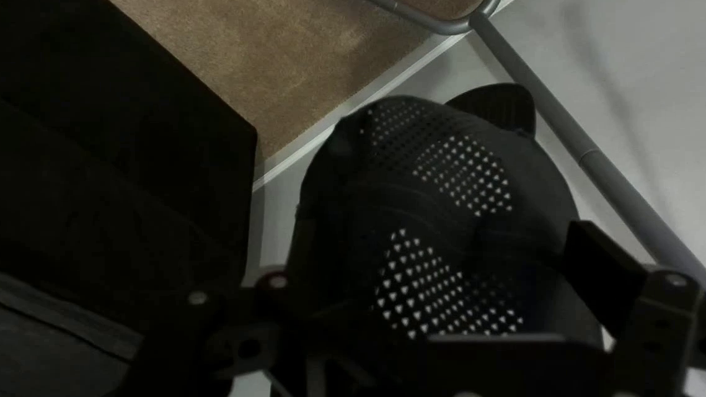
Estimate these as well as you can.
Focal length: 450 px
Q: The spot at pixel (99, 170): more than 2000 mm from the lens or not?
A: no
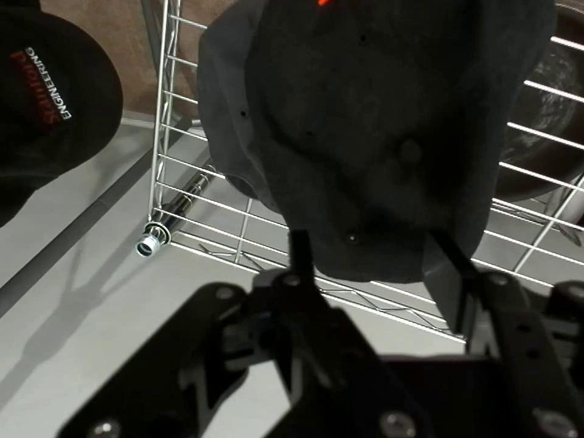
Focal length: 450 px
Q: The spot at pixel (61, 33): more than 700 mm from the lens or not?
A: no
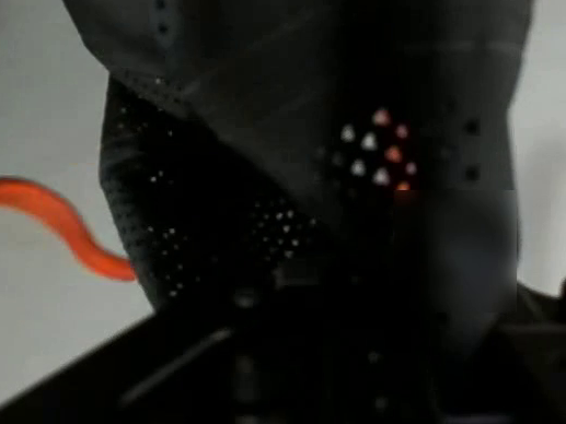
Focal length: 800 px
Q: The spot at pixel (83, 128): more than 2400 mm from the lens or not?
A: no
